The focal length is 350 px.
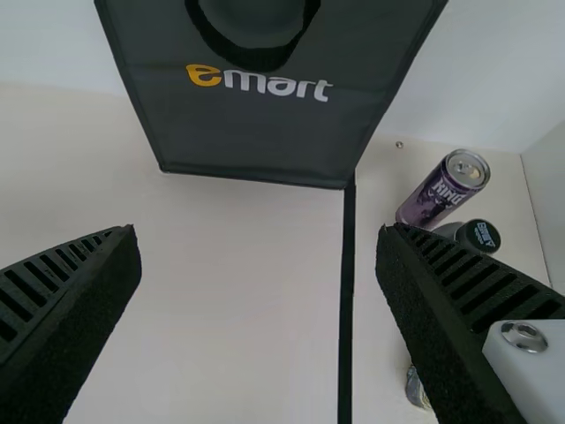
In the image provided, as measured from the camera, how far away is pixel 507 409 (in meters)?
0.053

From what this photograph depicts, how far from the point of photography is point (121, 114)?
0.575m

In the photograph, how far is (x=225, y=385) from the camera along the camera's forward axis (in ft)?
1.366

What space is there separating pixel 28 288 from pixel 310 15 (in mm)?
257

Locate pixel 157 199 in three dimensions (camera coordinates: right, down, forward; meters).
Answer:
(-0.186, -0.018, 0.514)

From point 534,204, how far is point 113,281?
67.1cm

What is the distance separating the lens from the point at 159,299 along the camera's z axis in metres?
0.452

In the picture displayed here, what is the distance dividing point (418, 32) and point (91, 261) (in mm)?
312

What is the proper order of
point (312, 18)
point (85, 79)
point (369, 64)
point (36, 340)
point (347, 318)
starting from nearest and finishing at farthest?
point (36, 340), point (312, 18), point (369, 64), point (347, 318), point (85, 79)

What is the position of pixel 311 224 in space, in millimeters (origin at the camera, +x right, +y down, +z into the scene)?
(42, 20, 520)

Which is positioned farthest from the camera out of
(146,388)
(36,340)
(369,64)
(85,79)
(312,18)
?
(85,79)

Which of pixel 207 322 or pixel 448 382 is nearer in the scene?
pixel 448 382

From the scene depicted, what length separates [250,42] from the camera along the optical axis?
28.9cm

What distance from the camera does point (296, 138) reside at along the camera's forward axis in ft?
1.475

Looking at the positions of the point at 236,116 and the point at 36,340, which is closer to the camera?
the point at 36,340

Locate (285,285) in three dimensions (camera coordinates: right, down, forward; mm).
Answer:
(3, 102, 477)

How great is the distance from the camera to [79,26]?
0.476m

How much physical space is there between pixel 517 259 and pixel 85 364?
2.003ft

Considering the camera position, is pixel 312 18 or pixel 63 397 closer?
pixel 63 397

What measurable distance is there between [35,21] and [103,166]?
0.697 feet

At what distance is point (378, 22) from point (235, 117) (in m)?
0.195

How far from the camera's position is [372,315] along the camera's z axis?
18.53 inches

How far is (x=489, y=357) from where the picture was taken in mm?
61
